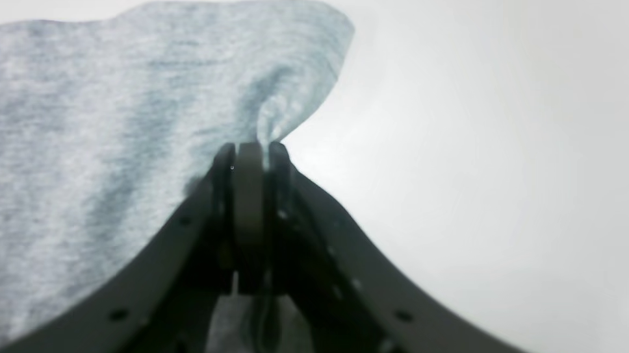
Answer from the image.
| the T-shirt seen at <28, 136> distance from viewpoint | 4.6 inches. |
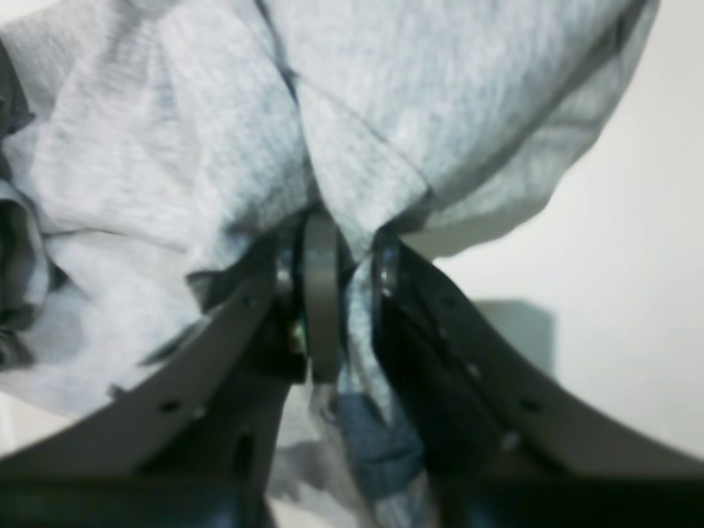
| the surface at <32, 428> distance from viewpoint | 8.7 inches. |
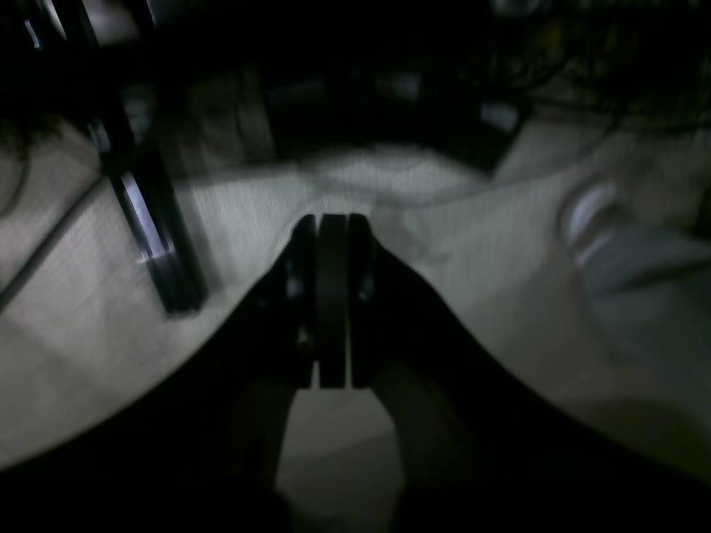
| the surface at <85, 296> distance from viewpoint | 11.0 inches. |
